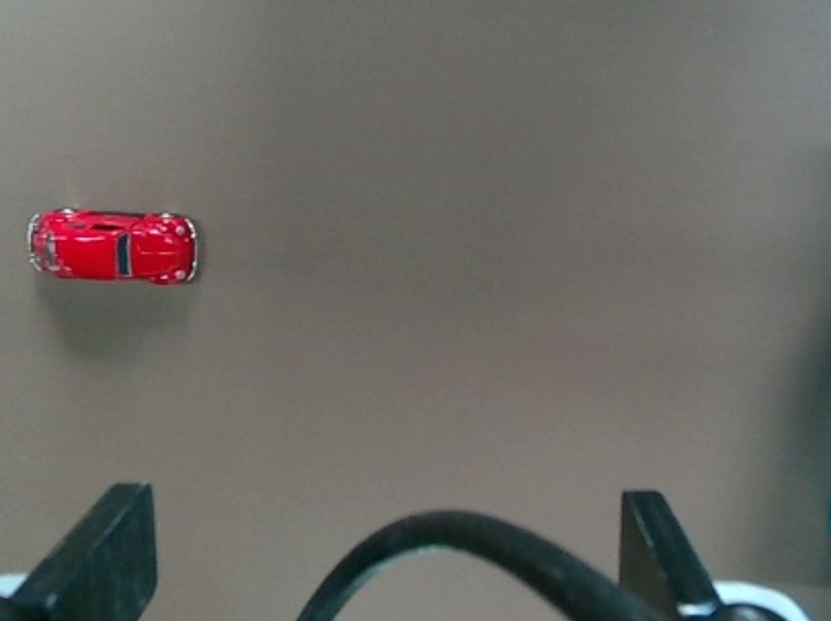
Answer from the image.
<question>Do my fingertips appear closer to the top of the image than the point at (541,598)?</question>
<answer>Yes.</answer>
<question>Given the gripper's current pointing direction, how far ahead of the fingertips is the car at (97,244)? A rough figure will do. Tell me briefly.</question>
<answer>313 millimeters.</answer>
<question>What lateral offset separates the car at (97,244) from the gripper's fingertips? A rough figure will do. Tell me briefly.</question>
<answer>It comes to 194 millimeters to the left.</answer>
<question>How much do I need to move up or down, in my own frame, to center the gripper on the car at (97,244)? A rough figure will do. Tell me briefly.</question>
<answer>Nudge it 7 millimeters up.</answer>
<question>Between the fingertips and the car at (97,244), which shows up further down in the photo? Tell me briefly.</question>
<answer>In the photo, the fingertips appear further down.</answer>
